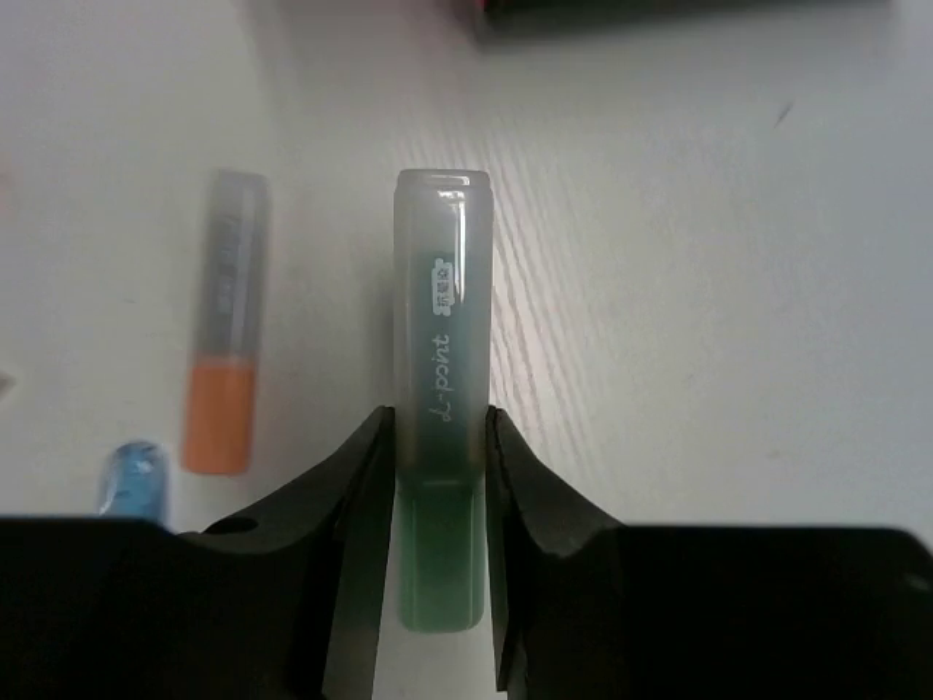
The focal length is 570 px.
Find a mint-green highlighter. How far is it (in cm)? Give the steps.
Position in the image: (440, 336)
Edges: (443, 169), (443, 632)
Size in the image = 632 - 169 = 463 px
Real size ≈ 11.4 cm
Distance = focal length × real size / size in the image = 570 × 11.4 / 463 = 14.0 cm
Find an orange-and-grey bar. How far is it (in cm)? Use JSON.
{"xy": [226, 343], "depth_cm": 21.6}
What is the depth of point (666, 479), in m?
0.25
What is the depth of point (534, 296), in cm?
23.9
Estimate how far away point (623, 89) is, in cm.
24.0
